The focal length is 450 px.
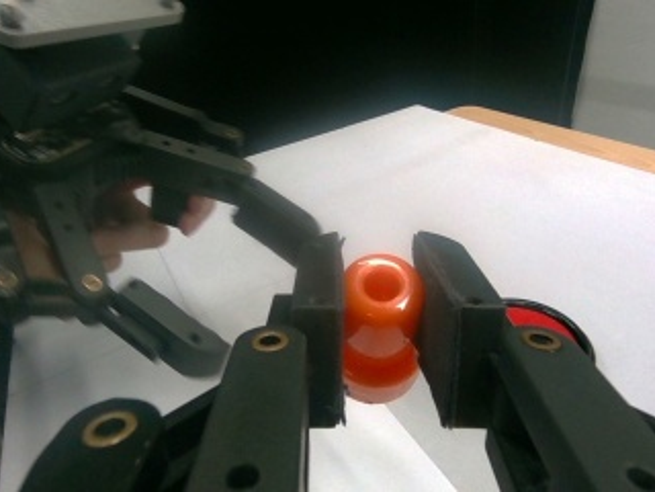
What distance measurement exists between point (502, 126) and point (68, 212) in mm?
522

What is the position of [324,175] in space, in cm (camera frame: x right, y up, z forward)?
(-0.2, 7.2, 45.4)

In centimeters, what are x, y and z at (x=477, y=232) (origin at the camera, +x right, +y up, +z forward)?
(11.4, 1.0, 33.4)

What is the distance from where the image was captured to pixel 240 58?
0.791m

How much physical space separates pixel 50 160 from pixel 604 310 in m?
0.280

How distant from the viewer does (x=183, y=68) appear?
0.749m

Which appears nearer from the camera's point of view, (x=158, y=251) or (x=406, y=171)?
(x=158, y=251)

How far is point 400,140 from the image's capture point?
1.679 ft

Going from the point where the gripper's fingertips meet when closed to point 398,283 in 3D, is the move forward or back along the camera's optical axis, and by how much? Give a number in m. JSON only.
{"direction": "back", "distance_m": 0.028}

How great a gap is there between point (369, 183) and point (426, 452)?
277 mm

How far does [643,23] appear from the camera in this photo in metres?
1.332

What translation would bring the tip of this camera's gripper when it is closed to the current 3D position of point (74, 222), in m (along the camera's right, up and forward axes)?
(-0.098, 0.014, 0.042)

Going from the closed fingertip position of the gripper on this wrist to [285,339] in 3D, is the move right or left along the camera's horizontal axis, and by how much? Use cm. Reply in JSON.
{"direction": "left", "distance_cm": 1.8}

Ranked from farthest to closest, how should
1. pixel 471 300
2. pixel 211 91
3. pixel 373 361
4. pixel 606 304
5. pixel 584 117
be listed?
pixel 584 117 > pixel 211 91 > pixel 606 304 > pixel 373 361 > pixel 471 300

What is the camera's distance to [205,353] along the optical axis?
0.144 metres

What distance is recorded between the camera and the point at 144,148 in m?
0.181

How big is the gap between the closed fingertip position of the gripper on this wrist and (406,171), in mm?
344

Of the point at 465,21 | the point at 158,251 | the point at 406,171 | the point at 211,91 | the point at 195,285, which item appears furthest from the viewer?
the point at 465,21

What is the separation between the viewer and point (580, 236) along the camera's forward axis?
1.024 ft

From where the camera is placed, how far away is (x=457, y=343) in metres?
0.068

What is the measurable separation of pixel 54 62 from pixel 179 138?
0.067 m

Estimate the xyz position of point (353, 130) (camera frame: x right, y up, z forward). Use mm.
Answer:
(33, 145, 557)

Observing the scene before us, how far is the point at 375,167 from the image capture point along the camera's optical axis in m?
0.458

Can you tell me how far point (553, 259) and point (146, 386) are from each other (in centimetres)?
26.6

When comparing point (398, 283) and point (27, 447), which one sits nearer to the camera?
point (398, 283)

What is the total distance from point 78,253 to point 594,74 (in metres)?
1.785

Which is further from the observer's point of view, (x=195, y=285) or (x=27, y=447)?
(x=195, y=285)
